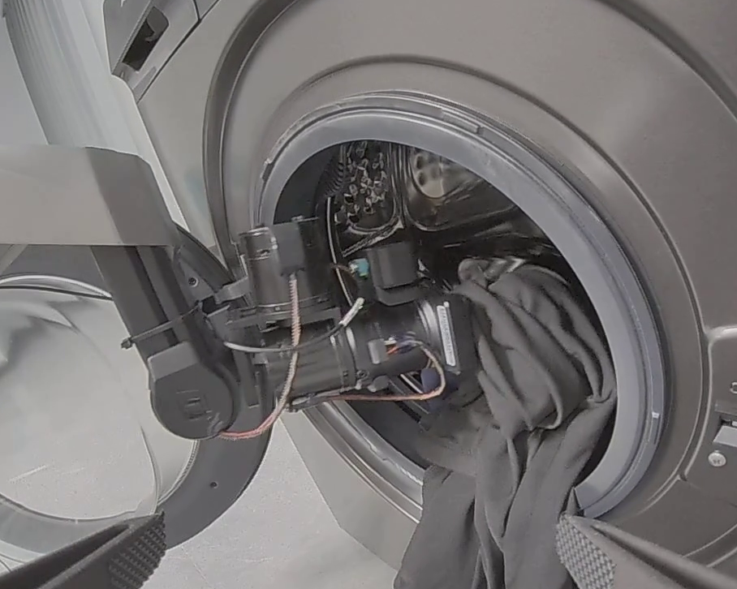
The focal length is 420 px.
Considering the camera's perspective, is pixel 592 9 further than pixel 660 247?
No

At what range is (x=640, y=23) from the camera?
105 mm

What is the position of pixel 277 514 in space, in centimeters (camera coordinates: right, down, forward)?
(-17.7, 43.7, 76.0)

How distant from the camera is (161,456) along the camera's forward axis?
40.4 centimetres

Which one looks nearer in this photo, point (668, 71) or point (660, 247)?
point (668, 71)

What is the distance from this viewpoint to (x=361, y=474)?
459mm

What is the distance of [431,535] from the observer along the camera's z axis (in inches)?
12.51

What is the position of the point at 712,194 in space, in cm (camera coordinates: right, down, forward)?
(11.7, -3.5, 11.8)

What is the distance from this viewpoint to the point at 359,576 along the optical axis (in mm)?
595

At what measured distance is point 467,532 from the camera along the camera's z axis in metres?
0.305

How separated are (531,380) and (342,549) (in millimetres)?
571

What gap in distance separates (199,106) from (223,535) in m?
0.783

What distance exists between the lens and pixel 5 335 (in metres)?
0.324

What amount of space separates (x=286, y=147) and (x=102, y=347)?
269mm

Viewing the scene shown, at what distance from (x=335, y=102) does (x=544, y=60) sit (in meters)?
0.117

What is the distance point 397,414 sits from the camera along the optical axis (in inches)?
16.58

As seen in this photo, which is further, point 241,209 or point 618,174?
point 241,209

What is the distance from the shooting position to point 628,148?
0.133m

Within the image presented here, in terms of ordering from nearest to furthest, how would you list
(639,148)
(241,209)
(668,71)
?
(668,71) → (639,148) → (241,209)

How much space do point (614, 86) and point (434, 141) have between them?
0.082 metres

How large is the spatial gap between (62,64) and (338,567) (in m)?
2.792

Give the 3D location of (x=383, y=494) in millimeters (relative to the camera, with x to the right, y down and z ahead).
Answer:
(18, 225, 444)

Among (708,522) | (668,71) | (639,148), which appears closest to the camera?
(668,71)
